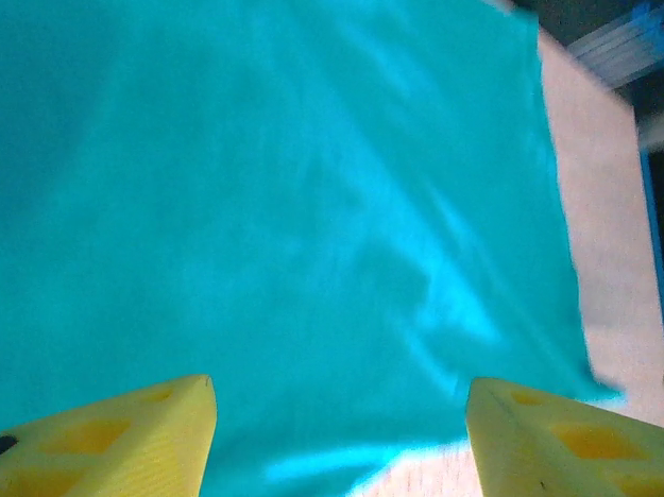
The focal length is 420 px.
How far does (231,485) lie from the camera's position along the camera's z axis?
0.674 feet

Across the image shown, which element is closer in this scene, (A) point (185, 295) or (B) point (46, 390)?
(B) point (46, 390)

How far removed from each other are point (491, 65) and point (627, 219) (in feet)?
1.117

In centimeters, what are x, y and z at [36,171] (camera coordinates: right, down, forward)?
(-13.0, -3.4, 18.1)

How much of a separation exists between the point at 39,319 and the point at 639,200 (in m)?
0.760

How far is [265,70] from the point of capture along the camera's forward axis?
10.09 inches

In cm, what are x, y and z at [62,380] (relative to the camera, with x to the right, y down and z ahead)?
(-11.3, 5.5, 17.3)

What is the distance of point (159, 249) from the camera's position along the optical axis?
0.207 metres

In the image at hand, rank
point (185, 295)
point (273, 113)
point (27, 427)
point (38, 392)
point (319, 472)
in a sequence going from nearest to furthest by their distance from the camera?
point (27, 427) → point (38, 392) → point (185, 295) → point (319, 472) → point (273, 113)

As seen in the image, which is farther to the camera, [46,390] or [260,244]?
[260,244]

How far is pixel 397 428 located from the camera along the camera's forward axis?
0.271m

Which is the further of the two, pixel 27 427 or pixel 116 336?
pixel 116 336

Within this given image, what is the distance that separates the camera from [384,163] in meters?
0.307

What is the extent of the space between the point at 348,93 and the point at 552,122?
1.069 ft

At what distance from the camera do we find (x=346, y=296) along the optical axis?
0.267 meters

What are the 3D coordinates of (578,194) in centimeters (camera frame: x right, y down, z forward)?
(30.4, -6.6, 50.4)

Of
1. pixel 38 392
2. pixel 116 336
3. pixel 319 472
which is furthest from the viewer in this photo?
pixel 319 472

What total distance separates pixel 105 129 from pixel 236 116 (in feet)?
0.233

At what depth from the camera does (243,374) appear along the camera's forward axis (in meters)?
0.220

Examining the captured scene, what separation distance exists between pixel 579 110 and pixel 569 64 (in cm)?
6.8

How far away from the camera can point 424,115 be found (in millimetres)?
346

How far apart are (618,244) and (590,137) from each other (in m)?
0.151

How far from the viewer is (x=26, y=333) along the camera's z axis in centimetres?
16.9
